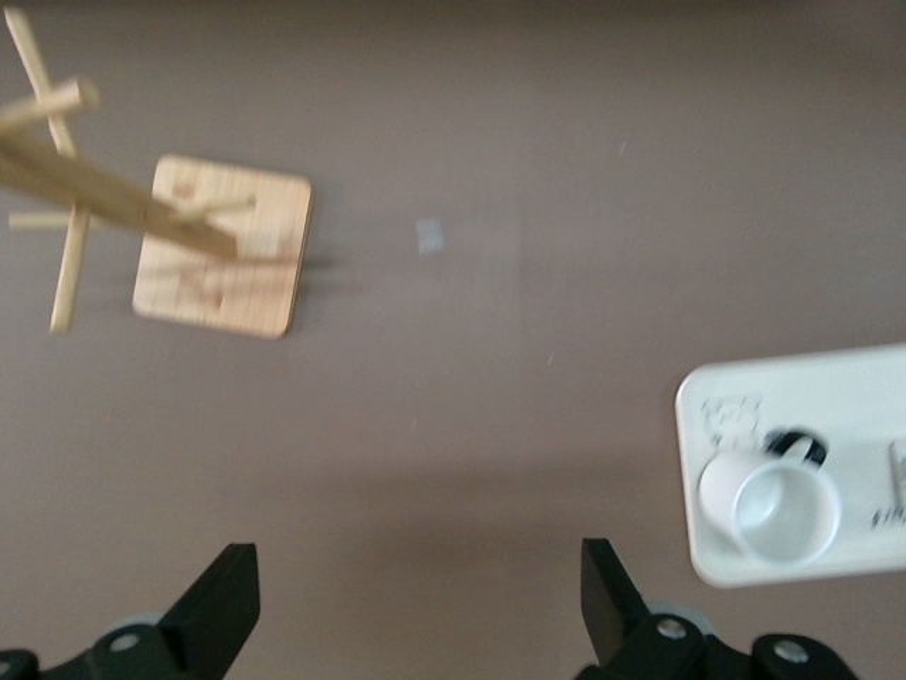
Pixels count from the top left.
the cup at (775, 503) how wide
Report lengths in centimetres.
11.2
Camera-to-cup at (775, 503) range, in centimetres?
55.3
